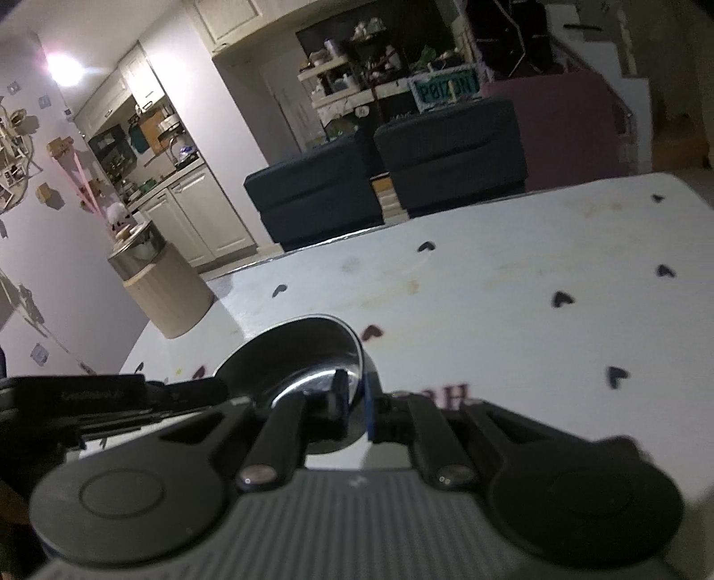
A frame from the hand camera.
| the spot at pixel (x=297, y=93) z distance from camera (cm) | 194.6 |
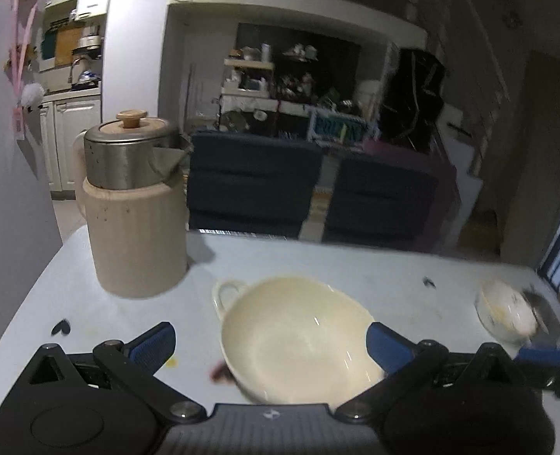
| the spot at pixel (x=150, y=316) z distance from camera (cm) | 31.8 |
